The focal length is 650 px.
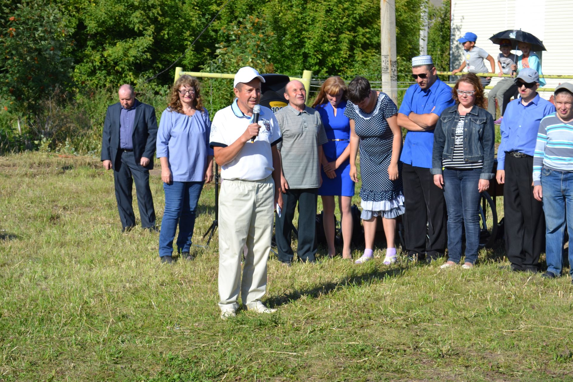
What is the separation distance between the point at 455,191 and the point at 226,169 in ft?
9.35

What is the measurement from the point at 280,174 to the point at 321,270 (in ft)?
5.31

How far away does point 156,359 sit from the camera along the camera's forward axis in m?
4.75

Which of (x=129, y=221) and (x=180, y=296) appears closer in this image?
(x=180, y=296)

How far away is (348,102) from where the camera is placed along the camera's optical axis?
7457 mm

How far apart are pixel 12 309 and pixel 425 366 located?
359 centimetres

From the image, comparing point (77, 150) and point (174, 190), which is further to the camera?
point (77, 150)

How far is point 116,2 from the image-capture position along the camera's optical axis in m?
22.7

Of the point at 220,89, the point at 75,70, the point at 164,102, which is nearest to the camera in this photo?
the point at 220,89

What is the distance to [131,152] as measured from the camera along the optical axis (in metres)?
8.92

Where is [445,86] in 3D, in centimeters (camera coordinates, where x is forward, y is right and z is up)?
(719, 175, 115)

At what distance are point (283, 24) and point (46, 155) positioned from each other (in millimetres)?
11627

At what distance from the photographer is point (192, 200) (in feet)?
24.9

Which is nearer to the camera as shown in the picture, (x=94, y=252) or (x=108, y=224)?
(x=94, y=252)

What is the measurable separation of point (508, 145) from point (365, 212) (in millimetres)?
1766

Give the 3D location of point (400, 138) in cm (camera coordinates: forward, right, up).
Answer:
(729, 127, 59)

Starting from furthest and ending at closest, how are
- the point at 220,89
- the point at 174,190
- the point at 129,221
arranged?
the point at 220,89 > the point at 129,221 > the point at 174,190

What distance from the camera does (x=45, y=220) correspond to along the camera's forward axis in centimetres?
955

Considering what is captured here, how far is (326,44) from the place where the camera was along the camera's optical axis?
2538 cm

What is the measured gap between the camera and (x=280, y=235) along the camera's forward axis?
738 cm

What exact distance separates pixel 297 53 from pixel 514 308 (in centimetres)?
2071

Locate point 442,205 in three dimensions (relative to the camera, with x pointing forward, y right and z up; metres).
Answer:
(7.30, 1.74, -0.16)

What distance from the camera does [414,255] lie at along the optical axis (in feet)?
24.8
